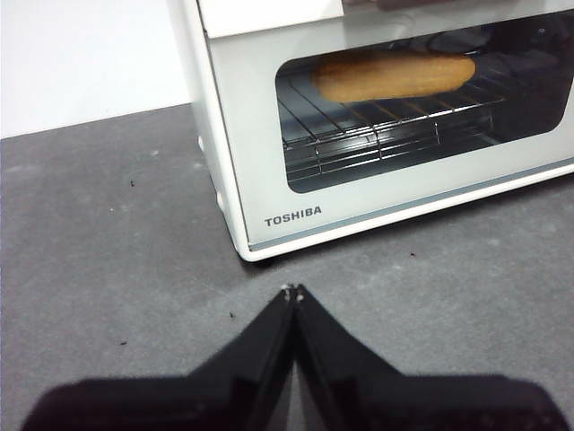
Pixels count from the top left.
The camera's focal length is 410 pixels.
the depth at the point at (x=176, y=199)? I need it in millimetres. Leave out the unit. 431
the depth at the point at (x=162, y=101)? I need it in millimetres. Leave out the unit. 712
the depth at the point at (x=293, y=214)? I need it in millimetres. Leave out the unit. 284
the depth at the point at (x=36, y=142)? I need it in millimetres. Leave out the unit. 630
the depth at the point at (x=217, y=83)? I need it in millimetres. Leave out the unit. 220
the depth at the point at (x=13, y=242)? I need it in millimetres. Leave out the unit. 396
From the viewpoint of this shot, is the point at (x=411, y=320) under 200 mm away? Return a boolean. False
